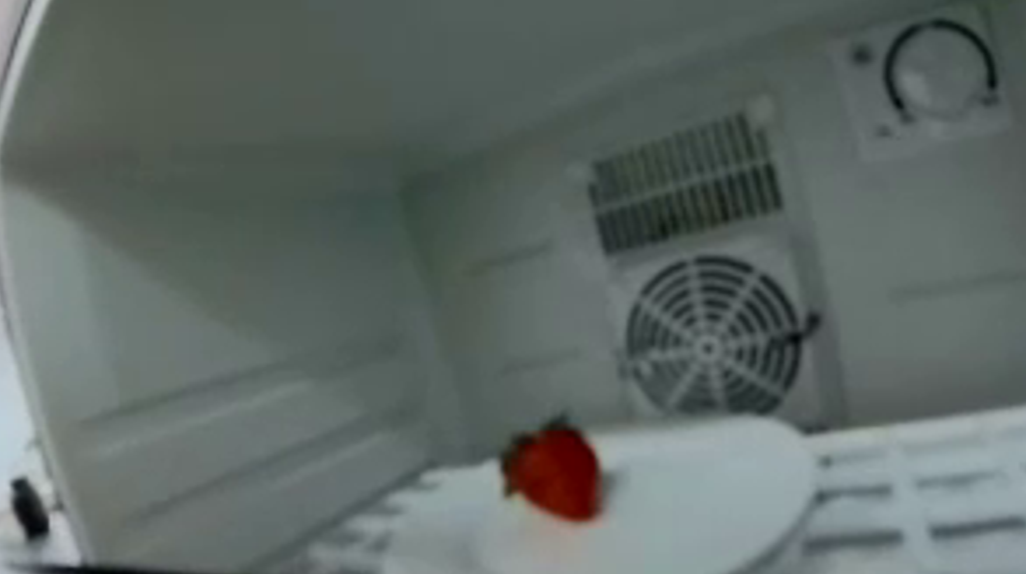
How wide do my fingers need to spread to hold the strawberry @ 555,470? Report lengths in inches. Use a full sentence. In reality, the strawberry @ 555,470 is 1.3 inches wide.
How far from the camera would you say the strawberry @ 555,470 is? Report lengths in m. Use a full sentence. The strawberry @ 555,470 has a depth from the camera of 0.178 meters.
